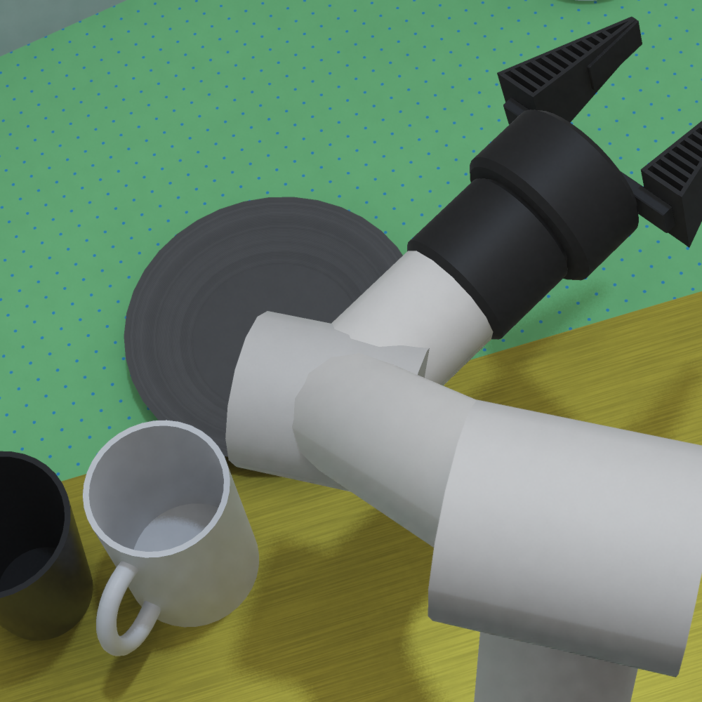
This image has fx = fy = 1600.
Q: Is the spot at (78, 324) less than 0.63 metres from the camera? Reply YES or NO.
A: NO
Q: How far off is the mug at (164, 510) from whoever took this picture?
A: 0.886 metres
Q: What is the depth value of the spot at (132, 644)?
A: 0.818 metres
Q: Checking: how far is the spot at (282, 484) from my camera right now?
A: 0.894 metres
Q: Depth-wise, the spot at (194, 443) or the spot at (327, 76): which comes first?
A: the spot at (194, 443)
